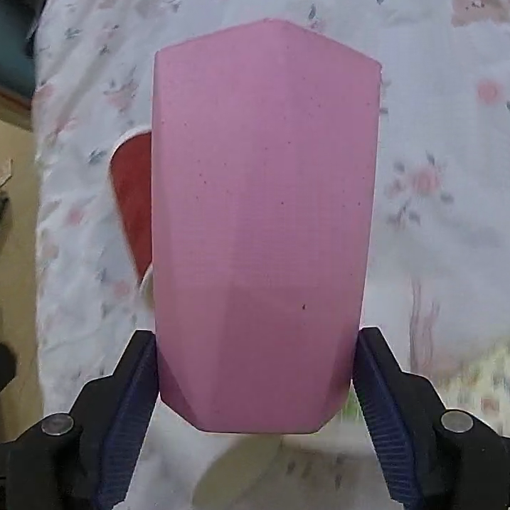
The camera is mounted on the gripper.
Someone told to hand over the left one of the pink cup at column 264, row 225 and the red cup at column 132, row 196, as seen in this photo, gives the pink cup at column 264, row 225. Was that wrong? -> yes
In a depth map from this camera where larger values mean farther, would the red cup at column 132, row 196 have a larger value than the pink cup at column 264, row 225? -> yes
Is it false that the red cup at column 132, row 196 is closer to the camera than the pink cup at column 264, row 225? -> yes
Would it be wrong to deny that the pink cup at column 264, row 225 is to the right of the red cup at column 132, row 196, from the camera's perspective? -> yes
